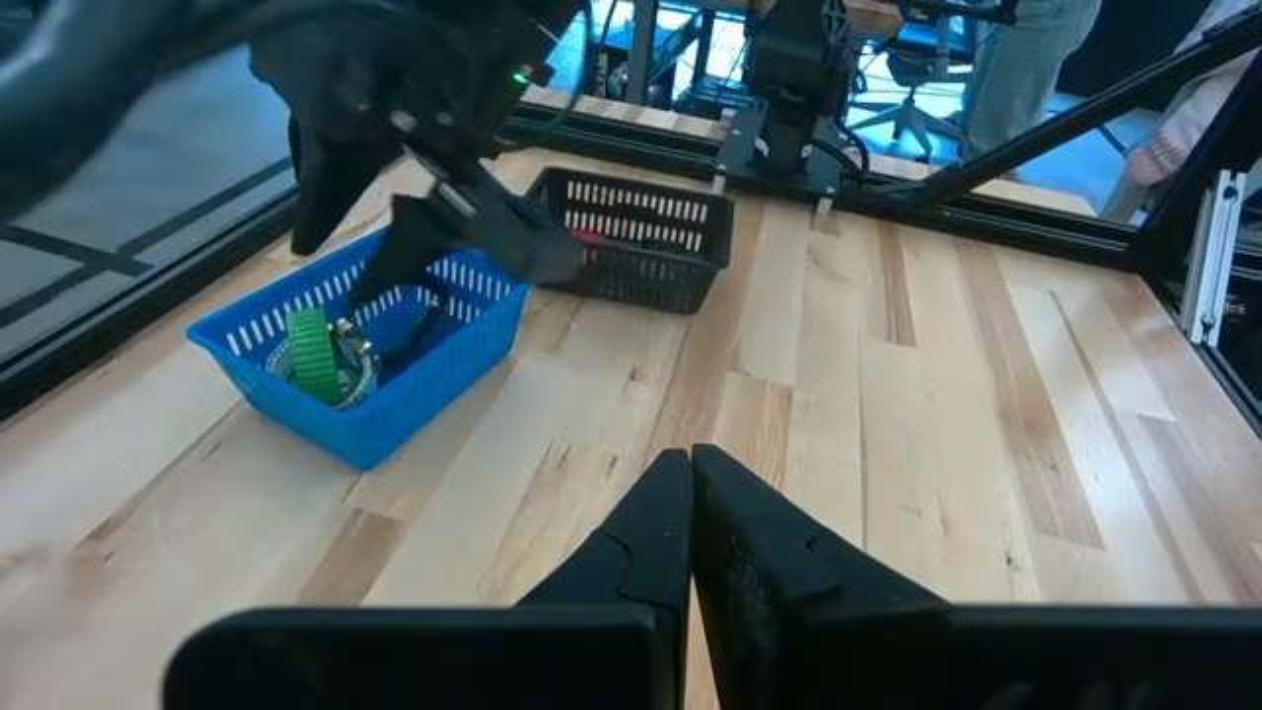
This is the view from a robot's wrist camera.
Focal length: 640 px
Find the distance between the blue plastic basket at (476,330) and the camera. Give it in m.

0.346

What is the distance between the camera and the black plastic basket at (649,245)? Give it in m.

0.529

